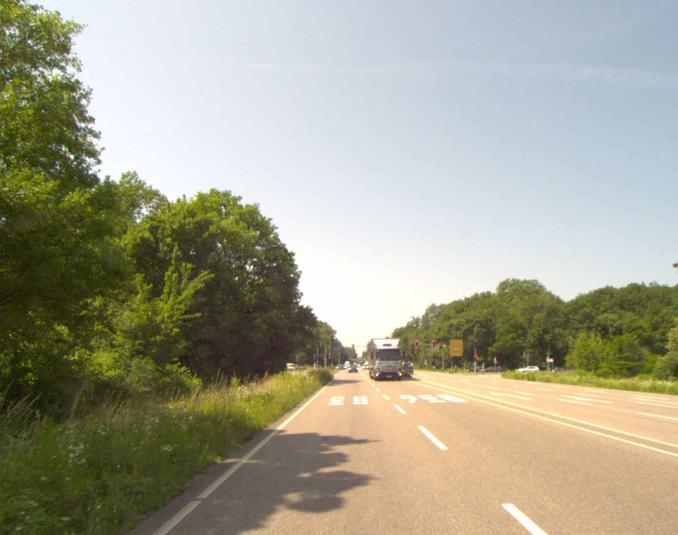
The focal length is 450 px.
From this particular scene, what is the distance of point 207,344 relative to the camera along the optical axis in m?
34.5

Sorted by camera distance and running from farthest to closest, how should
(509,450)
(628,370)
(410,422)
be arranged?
(628,370) → (410,422) → (509,450)

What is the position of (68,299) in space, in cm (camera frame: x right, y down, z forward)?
(-879, 111, 1494)

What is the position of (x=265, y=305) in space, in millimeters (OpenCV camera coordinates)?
(-6036, 3129, 36919)

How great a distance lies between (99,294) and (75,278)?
2.99 ft

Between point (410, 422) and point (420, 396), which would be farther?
point (420, 396)

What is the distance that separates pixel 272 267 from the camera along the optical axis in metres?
38.0

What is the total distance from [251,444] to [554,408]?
1214 cm

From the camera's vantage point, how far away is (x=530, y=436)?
9243 millimetres

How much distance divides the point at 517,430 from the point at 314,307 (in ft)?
109

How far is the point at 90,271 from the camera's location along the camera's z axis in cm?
1340

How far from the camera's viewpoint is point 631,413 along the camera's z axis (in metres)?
14.9

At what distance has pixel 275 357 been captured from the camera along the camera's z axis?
47.7 meters

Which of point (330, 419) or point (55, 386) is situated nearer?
point (330, 419)

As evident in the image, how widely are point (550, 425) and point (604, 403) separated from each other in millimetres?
10686

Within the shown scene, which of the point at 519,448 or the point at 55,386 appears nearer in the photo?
the point at 519,448

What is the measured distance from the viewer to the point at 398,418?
42.2 ft

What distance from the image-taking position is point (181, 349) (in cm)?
2469

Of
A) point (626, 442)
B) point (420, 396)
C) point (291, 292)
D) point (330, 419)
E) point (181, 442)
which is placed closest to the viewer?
point (181, 442)

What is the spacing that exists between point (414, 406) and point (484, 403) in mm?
3007

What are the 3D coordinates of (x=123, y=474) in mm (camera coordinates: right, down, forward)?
(-2787, 2637, 5433)

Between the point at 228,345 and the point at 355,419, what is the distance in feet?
89.0

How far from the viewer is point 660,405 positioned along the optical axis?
63.2ft
